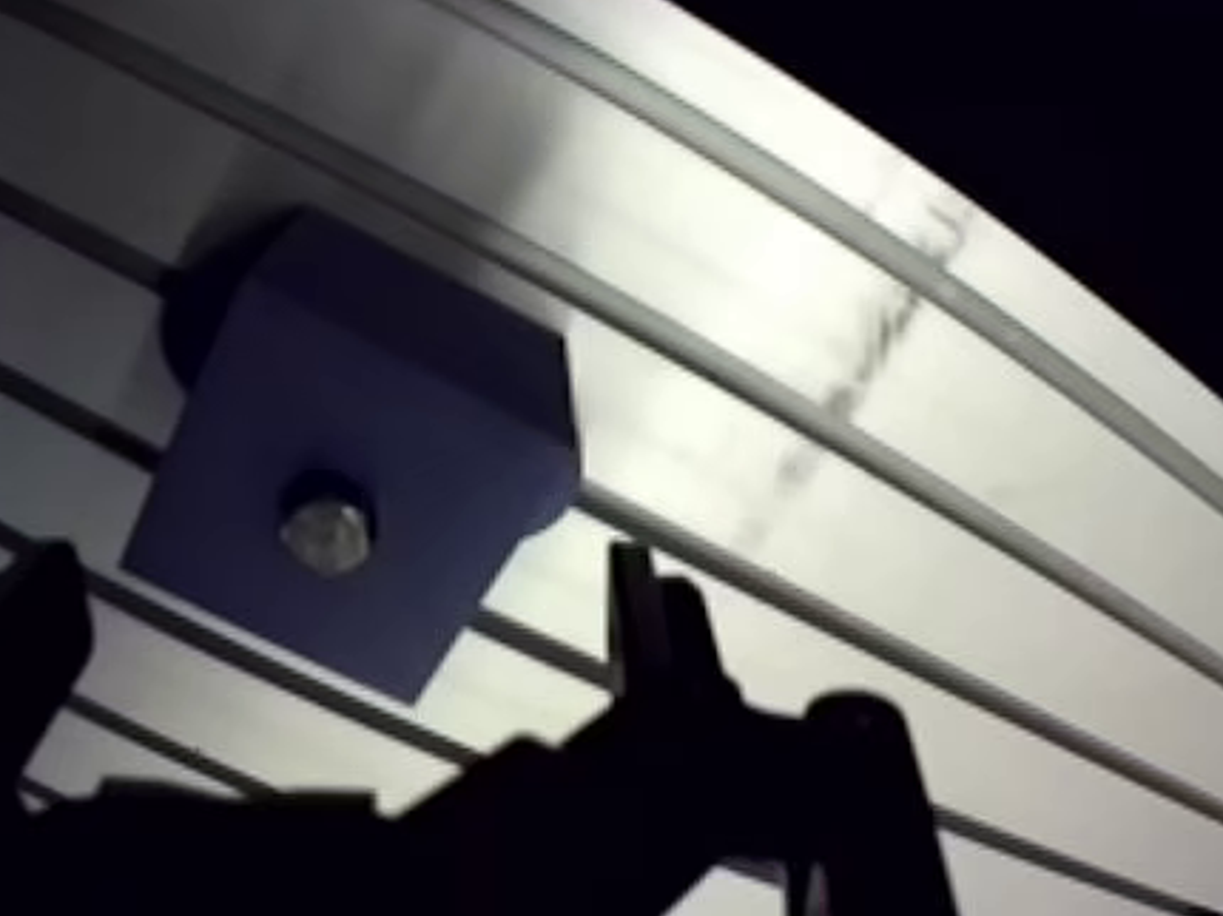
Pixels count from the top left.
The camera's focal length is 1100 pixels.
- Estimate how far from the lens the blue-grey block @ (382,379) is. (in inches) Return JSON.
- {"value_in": 8.3}
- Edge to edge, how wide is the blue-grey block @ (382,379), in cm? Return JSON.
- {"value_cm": 7.3}
